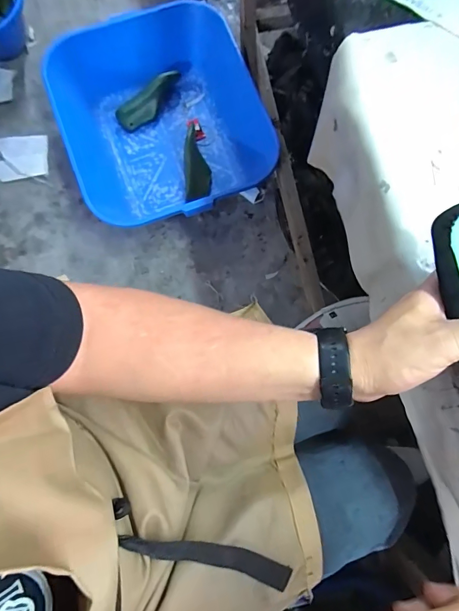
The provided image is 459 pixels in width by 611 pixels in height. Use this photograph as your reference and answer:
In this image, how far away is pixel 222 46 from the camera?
1.213 m

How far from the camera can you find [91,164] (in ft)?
3.799

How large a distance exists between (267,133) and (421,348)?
1042mm

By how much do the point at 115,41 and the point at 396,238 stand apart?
1160mm

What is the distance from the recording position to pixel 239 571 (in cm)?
35.7

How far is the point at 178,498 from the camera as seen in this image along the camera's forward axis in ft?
1.219

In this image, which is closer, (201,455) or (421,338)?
(421,338)

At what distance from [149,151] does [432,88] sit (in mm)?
961

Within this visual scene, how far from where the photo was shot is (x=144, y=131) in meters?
1.212

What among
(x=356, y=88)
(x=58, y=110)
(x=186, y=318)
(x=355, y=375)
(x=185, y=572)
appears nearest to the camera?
(x=355, y=375)

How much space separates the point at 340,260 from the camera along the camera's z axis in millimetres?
1051

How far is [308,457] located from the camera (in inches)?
17.15

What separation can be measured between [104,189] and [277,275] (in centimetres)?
56.4

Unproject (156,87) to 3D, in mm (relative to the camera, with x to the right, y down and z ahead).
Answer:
(-210, -636, 1173)

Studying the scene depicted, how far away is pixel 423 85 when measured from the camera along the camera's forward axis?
1.271 feet

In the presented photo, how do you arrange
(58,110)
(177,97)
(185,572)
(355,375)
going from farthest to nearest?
(177,97), (58,110), (185,572), (355,375)

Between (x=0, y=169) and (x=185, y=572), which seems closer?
(x=185, y=572)

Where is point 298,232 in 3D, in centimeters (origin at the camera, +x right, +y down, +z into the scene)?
(17.9, -18.0, 95.8)

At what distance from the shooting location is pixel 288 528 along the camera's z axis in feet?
1.229

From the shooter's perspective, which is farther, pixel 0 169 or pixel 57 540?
pixel 0 169

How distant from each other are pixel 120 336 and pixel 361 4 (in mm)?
441

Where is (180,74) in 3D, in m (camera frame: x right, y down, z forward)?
(-0.147, -0.709, 1.229)

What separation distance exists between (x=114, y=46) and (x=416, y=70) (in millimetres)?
1061
